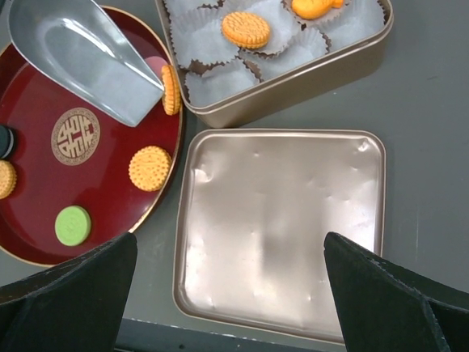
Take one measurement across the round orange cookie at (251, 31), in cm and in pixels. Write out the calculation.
True span: about 4.9 cm
Edges: (223, 22), (269, 37)
Span in pixels = sqrt((269 - 223)^2 + (37 - 22)^2) = 48 px
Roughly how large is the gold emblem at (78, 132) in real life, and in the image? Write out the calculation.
True span: about 7.0 cm
Edges: (55, 156), (95, 116)
Span in pixels = sqrt((95 - 55)^2 + (156 - 116)^2) = 57 px
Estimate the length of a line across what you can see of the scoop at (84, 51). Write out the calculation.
True span: about 7.8 cm
Edges: (62, 86), (108, 16)
Span in pixels = sqrt((108 - 62)^2 + (86 - 16)^2) = 84 px
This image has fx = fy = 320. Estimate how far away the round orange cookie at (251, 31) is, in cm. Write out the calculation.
Depth = focal length * true span / span in pixels = 320 * 4.9 / 48 = 32.7 cm
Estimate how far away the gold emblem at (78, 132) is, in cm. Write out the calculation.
Depth = focal length * true span / span in pixels = 320 * 7.0 / 57 = 39.3 cm
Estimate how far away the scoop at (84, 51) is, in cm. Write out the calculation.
Depth = focal length * true span / span in pixels = 320 * 7.8 / 84 = 29.7 cm
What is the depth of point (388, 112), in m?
0.287
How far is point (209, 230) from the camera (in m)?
0.319
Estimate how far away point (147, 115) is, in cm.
35.0
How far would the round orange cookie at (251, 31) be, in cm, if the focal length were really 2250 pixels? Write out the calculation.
Depth = focal length * true span / span in pixels = 2250 * 4.9 / 48 = 229.7 cm
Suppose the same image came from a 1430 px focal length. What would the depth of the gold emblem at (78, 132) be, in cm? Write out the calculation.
Depth = focal length * true span / span in pixels = 1430 * 7.0 / 57 = 175.6 cm
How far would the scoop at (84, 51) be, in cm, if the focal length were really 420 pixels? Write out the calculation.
Depth = focal length * true span / span in pixels = 420 * 7.8 / 84 = 39.0 cm
